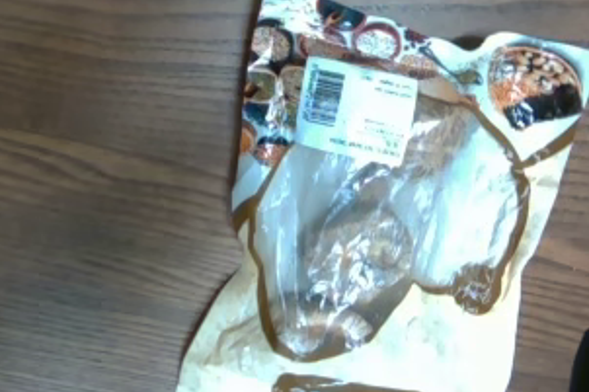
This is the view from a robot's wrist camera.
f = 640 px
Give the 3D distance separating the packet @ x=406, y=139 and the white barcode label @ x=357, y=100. around 3 centimetres
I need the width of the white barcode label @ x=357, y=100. around 5 centimetres
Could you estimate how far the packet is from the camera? around 28 centimetres
